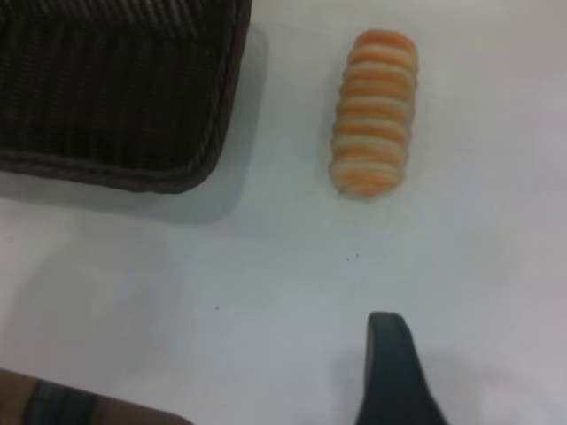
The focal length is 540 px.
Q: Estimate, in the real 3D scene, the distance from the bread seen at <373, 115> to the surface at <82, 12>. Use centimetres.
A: 27.7 cm
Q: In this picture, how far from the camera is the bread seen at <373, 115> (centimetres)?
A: 42.9 cm
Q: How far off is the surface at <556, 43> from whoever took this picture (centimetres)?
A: 48.1 cm
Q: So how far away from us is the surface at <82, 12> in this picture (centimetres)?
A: 48.8 cm
